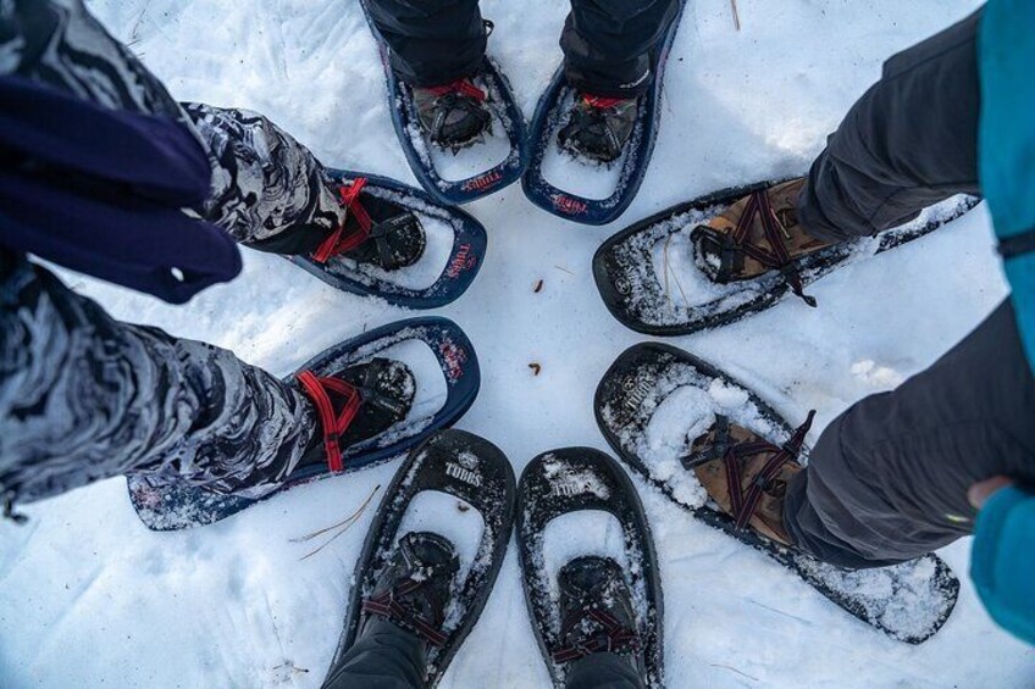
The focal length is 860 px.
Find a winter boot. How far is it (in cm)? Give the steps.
Pixel: (357, 233)
Endpoints: (249, 243), (422, 229)
Apparent span = √((422 − 249)² + (243 − 229)²) = 174 px
Actual span ≈ 24.5 cm
Distance from the camera = focal length × actual span / apparent span = 860 × 24.5 / 174 = 121.1 cm
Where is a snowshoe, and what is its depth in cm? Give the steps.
Pixel: (718, 268)
Endpoints: (597, 287), (978, 199)
Apparent span = √((978 − 597)² + (287 − 199)²) = 391 px
Actual span ≈ 55.9 cm
Distance from the camera = focal length × actual span / apparent span = 860 × 55.9 / 391 = 123.0 cm
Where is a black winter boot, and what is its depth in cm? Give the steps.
Pixel: (597, 612)
Endpoints: (580, 557), (640, 674)
Apparent span = √((640 − 580)² + (674 − 557)²) = 131 px
Actual span ≈ 17.7 cm
Distance from the camera = focal length × actual span / apparent span = 860 × 17.7 / 131 = 116.2 cm
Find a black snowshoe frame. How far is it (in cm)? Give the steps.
Pixel: (648, 289)
Endpoints: (597, 285), (978, 201)
Apparent span = √((978 − 597)² + (285 − 201)²) = 390 px
Actual span ≈ 55.7 cm
Distance from the camera = focal length × actual span / apparent span = 860 × 55.7 / 390 = 122.8 cm
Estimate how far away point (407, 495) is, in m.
1.218
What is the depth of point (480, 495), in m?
1.212
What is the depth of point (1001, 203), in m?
0.690
